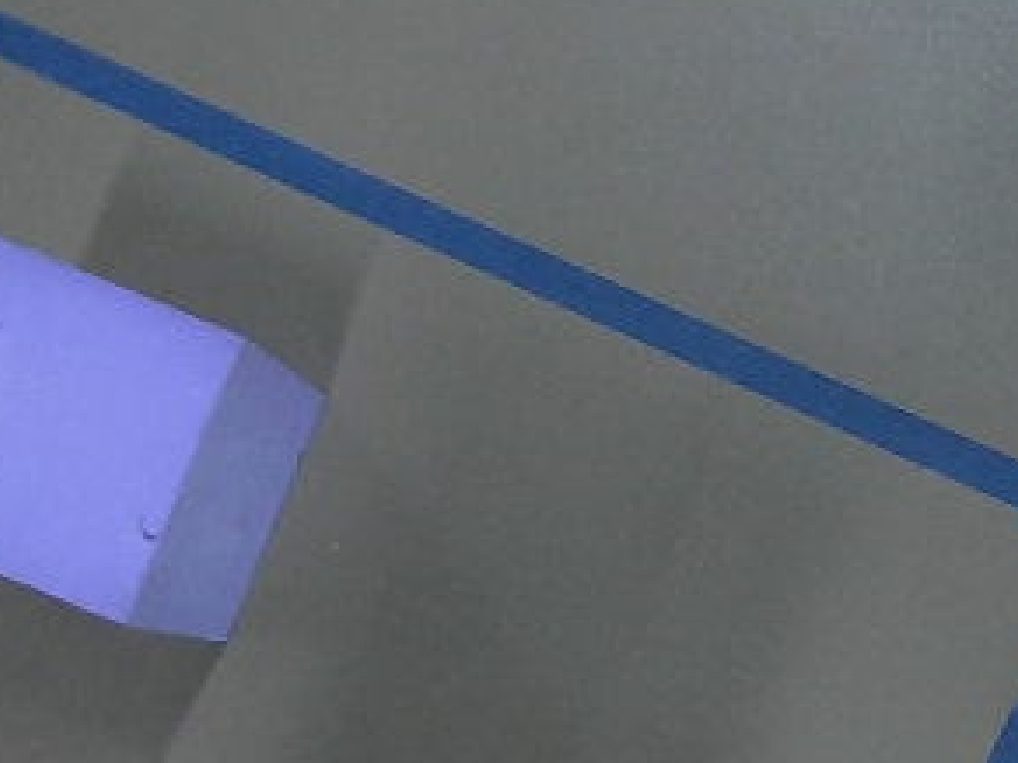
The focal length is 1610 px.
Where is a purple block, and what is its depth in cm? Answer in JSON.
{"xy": [82, 439], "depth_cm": 30.8}
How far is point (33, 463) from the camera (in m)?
0.31
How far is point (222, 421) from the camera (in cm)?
31.4
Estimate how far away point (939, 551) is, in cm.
36.3
